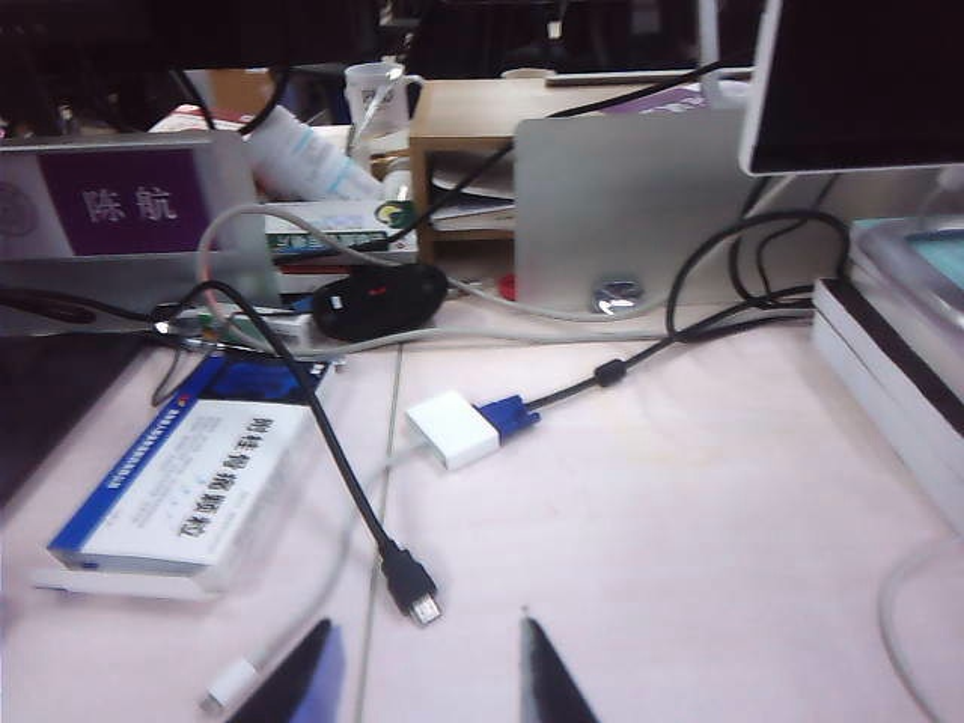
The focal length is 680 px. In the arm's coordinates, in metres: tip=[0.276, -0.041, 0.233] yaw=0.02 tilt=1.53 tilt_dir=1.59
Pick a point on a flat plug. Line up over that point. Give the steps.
Flat plug: pixel (410, 579)
Spot straight below the gripper: below the image
Offset right in the image ≈ -0.045 m
Offset up in the image ≈ 0.181 m
Image right, in the arm's axes = (cos(yaw), sin(yaw)) = (cos(0.02), sin(0.02)) = (1.000, 0.020)
Image up, in the arm's axes = (-sin(yaw), cos(yaw)) = (-0.020, 1.000)
Move = offset right * image right + offset up * image up = -0.045 * (1.000, 0.020) + 0.181 * (-0.020, 1.000) = (-0.049, 0.180) m
New position = tip + move = (0.276, -0.041) + (-0.049, 0.180) = (0.227, 0.139) m
Length of the move = sqrt((-0.049)^2 + 0.180^2) = 0.187 m
Lined up to begin with (within 0.02 m)? 0.187 >= 0.02, so no
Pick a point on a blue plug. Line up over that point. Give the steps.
Blue plug: pixel (509, 416)
Spot straight below the gripper: below the image
Offset right in the image ≈ 0.007 m
Offset up in the image ≈ 0.313 m
Image right, in the arm's axes = (cos(yaw), sin(yaw)) = (cos(0.02), sin(0.02)) = (1.000, 0.020)
Image up, in the arm's axes = (-sin(yaw), cos(yaw)) = (-0.020, 1.000)
Move = offset right * image right + offset up * image up = 0.007 * (1.000, 0.020) + 0.313 * (-0.020, 1.000) = (0.001, 0.313) m
New position = tip + move = (0.276, -0.041) + (0.001, 0.313) = (0.277, 0.272) m
Length of the move = sqrt(0.001^2 + 0.313^2) = 0.313 m
Lined up to begin with (within 0.02 m)? 0.313 >= 0.02, so no
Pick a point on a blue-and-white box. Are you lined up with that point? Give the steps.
Blue-and-white box: pixel (189, 482)
Spot straight below the gripper: below the image
Offset right in the image ≈ -0.181 m
Offset up in the image ≈ 0.246 m
Image right, in the arm's axes = (cos(yaw), sin(yaw)) = (cos(0.02), sin(0.02)) = (1.000, 0.020)
Image up, in the arm's axes = (-sin(yaw), cos(yaw)) = (-0.020, 1.000)
Move = offset right * image right + offset up * image up = -0.181 * (1.000, 0.020) + 0.246 * (-0.020, 1.000) = (-0.186, 0.242) m
New position = tip + move = (0.276, -0.041) + (-0.186, 0.242) = (0.090, 0.201) m
Length of the move = sqrt((-0.186)^2 + 0.242^2) = 0.305 m
Lined up (within 0.02 m)? 0.305 >= 0.02, so no
